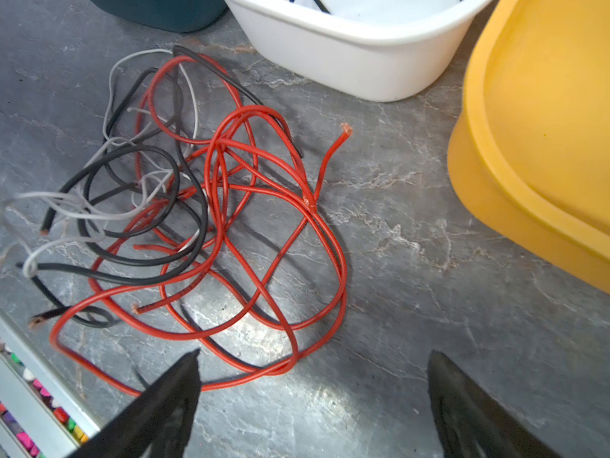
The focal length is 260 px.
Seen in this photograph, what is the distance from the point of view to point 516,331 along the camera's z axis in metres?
0.13

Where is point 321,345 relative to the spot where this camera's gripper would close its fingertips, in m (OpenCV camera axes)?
(0.007, 0.014, 0.051)

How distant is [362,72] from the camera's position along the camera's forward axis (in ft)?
0.42

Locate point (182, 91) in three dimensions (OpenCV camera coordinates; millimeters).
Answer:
(-95, -101, 199)

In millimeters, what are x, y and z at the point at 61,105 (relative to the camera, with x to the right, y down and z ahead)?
(-211, -101, 226)

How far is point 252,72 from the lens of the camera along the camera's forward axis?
0.19 metres

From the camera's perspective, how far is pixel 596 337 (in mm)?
124

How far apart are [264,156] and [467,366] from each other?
15.0 cm

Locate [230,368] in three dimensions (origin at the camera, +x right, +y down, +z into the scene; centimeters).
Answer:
(-4.6, 8.1, 16.4)

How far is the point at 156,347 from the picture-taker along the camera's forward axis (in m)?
0.18

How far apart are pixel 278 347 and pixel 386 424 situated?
2.77 inches

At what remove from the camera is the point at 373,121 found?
0.16m

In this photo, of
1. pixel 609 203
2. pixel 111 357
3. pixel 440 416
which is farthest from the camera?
pixel 111 357

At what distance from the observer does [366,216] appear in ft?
0.51

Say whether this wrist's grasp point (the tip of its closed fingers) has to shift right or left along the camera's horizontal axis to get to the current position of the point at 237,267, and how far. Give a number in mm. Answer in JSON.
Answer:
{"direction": "left", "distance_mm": 46}

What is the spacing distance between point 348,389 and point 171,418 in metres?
0.10

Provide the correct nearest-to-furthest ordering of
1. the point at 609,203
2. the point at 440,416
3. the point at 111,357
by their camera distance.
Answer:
the point at 440,416 → the point at 609,203 → the point at 111,357

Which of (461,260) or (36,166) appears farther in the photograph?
(36,166)

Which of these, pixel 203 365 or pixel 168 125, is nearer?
pixel 203 365

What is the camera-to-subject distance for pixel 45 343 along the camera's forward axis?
0.650ft

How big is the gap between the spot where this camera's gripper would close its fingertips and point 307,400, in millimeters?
71

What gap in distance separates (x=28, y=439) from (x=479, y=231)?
1.080ft

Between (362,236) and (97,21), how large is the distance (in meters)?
0.29

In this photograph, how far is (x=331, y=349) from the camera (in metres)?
0.15

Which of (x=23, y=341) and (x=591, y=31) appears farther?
(x=23, y=341)

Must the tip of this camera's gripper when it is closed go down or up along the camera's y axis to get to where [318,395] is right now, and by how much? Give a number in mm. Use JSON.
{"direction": "down", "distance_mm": 42}

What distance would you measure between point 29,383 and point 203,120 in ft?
0.75
